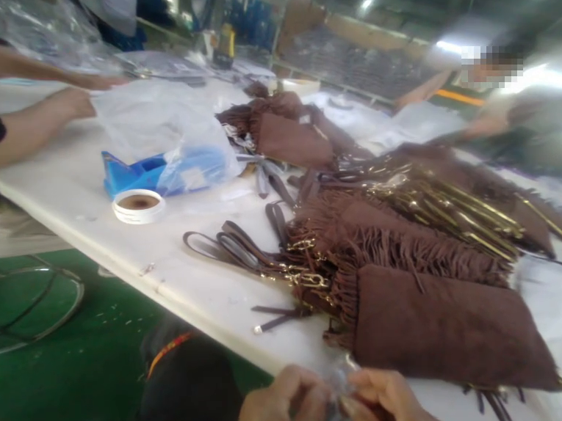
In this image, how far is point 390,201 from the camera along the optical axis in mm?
505

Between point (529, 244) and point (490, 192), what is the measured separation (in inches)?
10.07

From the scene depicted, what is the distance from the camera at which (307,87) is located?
3.802 feet

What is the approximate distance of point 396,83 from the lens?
2.03 meters

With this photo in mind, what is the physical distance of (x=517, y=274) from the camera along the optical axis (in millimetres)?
566

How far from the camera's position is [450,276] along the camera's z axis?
0.34m

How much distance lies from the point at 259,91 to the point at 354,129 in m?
0.61

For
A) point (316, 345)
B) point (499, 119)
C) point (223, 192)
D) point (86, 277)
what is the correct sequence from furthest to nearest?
point (499, 119)
point (86, 277)
point (223, 192)
point (316, 345)

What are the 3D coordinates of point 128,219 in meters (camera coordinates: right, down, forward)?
(-0.251, 0.021, 0.376)

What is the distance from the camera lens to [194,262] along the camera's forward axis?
35.7 centimetres

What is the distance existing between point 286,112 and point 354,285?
62.2 centimetres

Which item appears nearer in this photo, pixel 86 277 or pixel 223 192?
pixel 223 192

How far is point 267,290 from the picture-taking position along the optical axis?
34.8cm

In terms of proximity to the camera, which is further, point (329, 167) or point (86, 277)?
point (86, 277)

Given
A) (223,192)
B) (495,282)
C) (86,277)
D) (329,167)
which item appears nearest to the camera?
(495,282)

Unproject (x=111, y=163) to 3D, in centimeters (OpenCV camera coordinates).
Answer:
(-27.2, -9.9, 37.1)

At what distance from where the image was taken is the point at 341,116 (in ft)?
3.10

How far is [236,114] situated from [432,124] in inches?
45.00

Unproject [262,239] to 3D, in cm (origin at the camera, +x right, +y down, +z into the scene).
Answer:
(-3.6, 7.6, 44.2)

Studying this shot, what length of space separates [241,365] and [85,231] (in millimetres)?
463

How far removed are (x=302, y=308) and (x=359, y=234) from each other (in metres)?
0.17

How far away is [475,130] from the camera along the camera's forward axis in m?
1.31
